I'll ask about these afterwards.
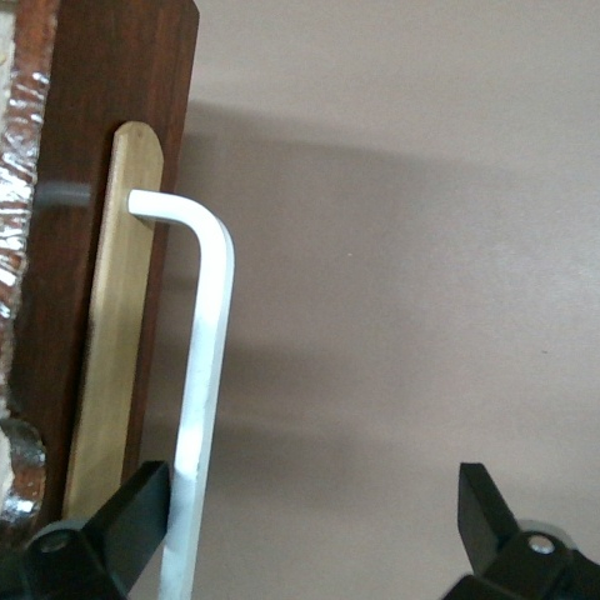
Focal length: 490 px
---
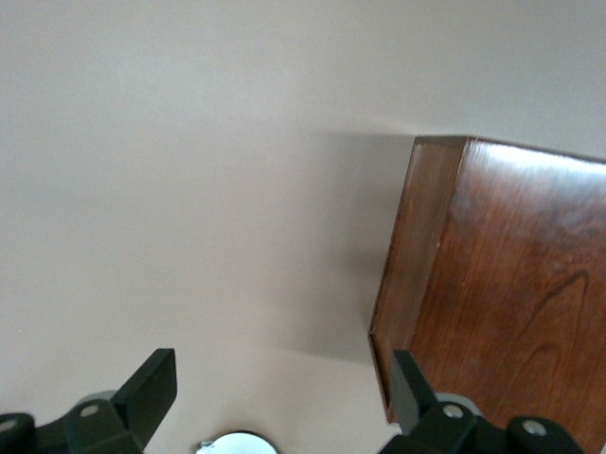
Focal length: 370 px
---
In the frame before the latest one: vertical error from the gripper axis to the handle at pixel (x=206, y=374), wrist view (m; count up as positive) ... 0.044
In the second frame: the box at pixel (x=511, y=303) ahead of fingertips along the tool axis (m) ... 0.229
